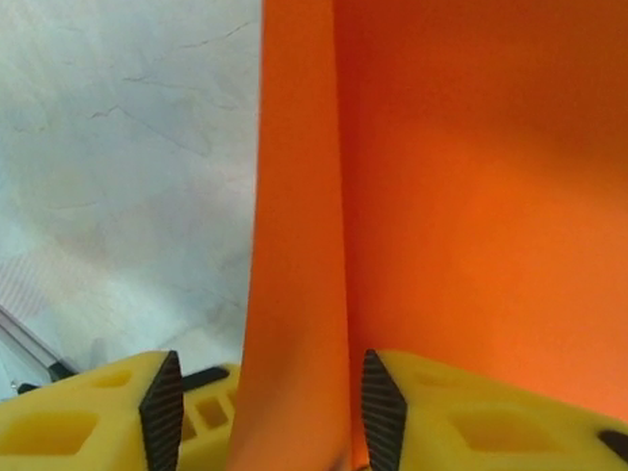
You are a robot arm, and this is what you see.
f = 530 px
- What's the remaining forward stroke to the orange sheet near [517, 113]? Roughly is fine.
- About 4 cm.
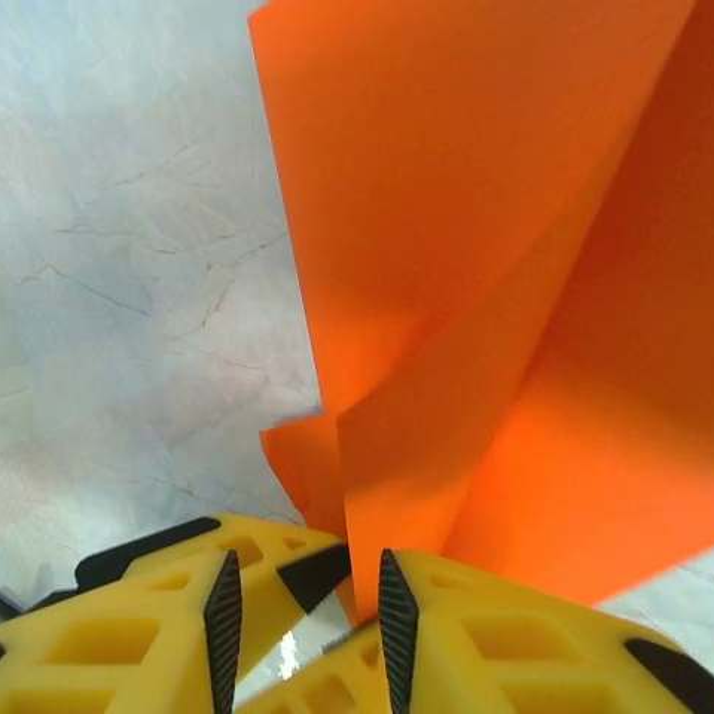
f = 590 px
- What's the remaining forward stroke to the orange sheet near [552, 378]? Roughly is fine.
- About 3 cm.
